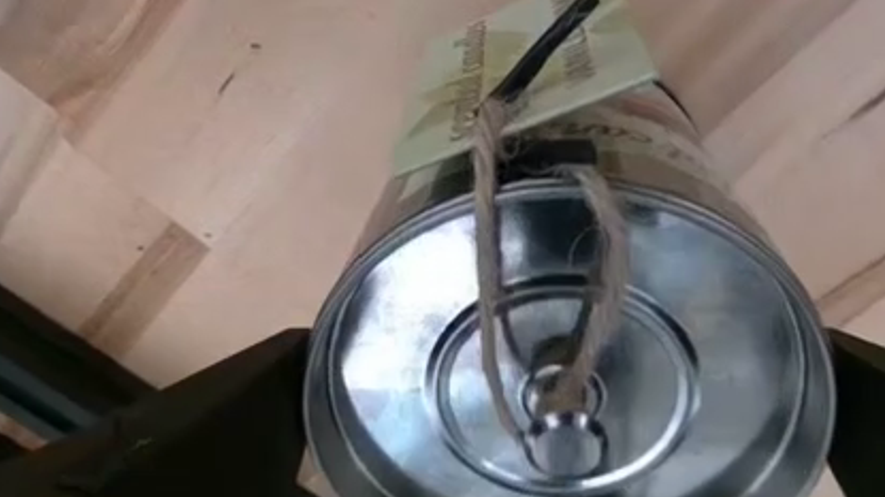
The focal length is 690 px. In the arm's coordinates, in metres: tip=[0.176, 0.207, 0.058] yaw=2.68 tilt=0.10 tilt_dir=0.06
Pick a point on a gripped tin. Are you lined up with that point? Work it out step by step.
Gripped tin: at (706, 397)
Where the gripper would land: (566, 366)
Gap right in the image ≈ 0.020 m
Gap up in the image ≈ 0.002 m
Image right, in the arm's axes = (cos(yaw), sin(yaw)) = (cos(2.68), sin(2.68)) = (-0.895, 0.445)
Image up, in the arm's axes = (-sin(yaw), cos(yaw)) = (-0.445, -0.895)
Move = gap right × image right + gap up × image up = 0.020 × (-0.895, 0.445) + 0.002 × (-0.445, -0.895) = (-0.019, 0.007) m
Target = tip + move = (0.176, 0.207) + (-0.019, 0.007) = (0.157, 0.214) m
Length of the move = √((-0.019)² + 0.007²) = 0.02025 m
Lined up (within 0.02 m)? 0.02025 ≥ 0.02, so no
